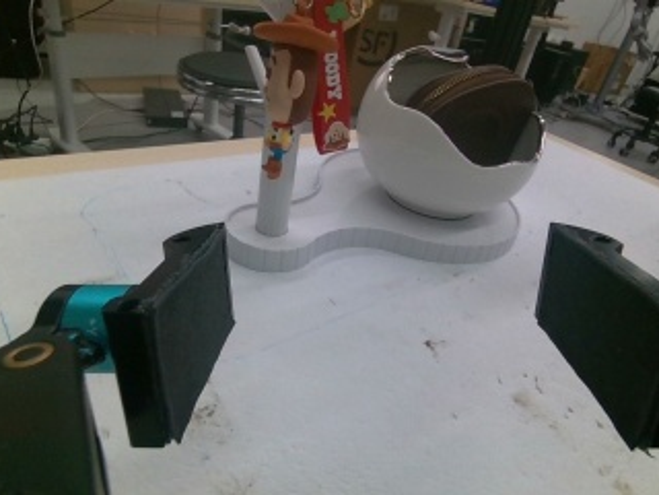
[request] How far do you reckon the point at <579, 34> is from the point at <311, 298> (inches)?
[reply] Approx. 165.7 inches.
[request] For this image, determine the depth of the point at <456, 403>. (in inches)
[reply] Approx. 8.1 inches.
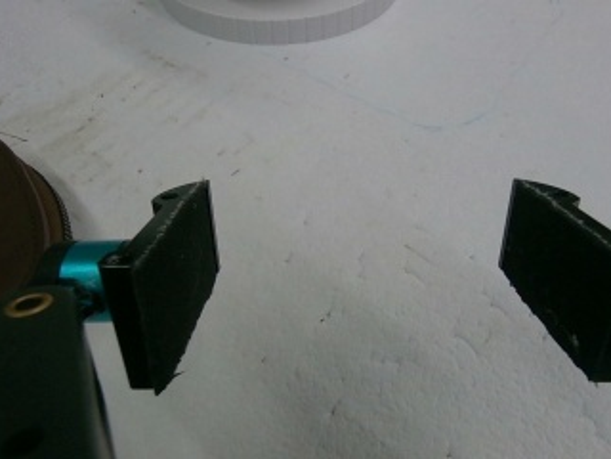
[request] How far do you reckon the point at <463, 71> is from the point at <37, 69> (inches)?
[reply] Approx. 9.4 inches.
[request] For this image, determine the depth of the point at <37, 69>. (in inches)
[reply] Approx. 9.5 inches.
